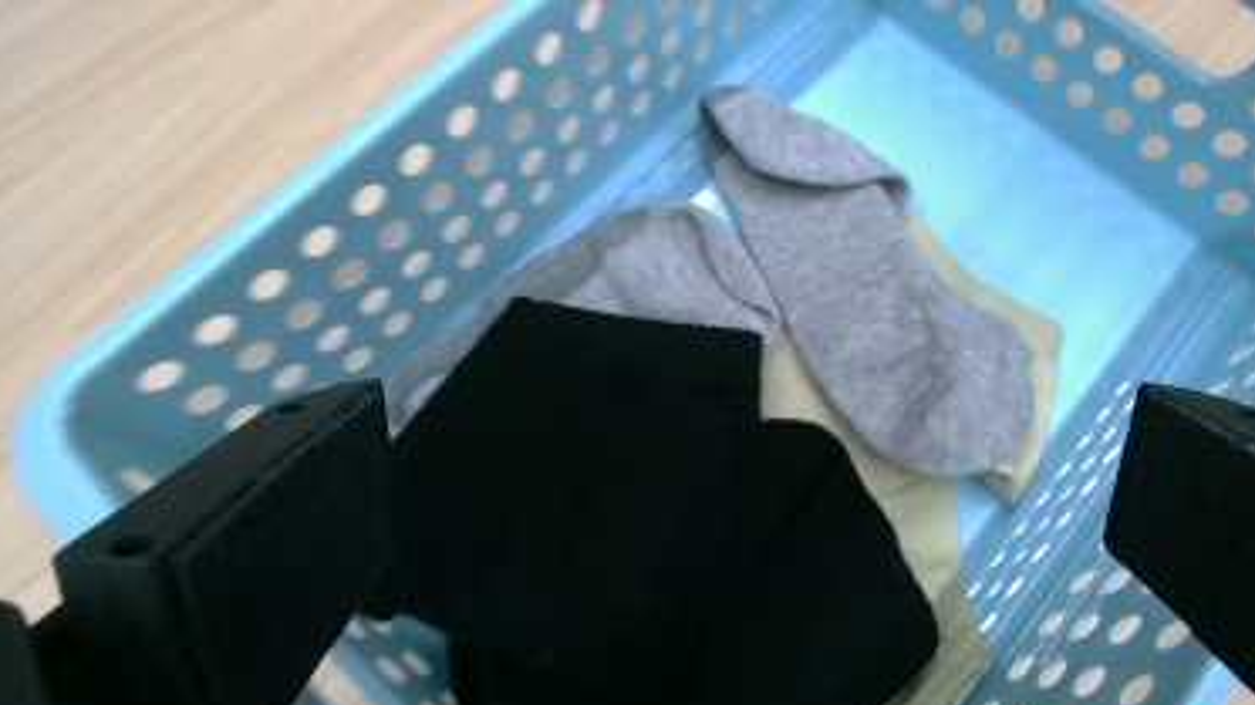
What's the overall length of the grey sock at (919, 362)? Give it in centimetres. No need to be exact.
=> 15 cm
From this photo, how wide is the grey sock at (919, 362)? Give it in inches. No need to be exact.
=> 2 in
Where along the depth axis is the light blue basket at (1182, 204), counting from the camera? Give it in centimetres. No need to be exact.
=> 25 cm
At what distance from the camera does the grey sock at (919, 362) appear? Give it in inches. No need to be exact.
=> 9 in
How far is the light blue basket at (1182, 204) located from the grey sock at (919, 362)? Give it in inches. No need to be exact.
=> 5 in
